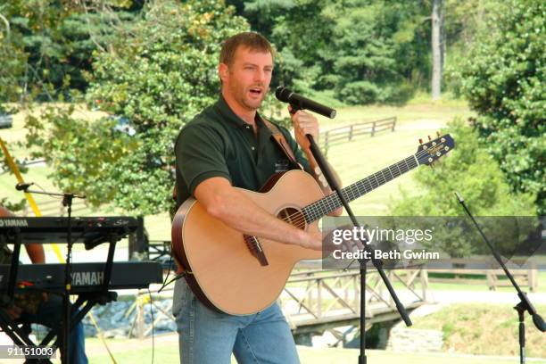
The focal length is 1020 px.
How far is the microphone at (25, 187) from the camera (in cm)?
585.5
